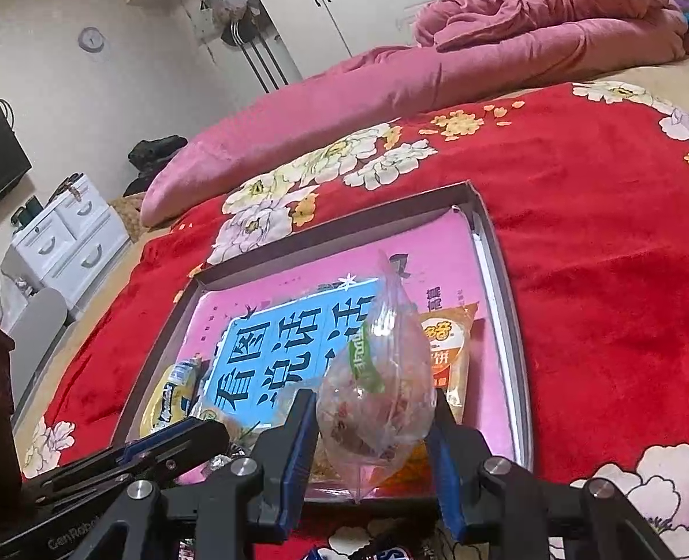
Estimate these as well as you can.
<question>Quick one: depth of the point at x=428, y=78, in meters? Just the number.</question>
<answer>0.530</answer>
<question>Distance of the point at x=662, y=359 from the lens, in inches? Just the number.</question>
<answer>4.8</answer>
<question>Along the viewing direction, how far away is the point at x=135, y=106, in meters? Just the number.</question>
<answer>2.056</answer>
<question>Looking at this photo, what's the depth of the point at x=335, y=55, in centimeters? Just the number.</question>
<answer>221.5</answer>
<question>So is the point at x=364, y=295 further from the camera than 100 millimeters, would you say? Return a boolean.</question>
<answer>True</answer>
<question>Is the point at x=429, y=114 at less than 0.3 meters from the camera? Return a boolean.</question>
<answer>False</answer>
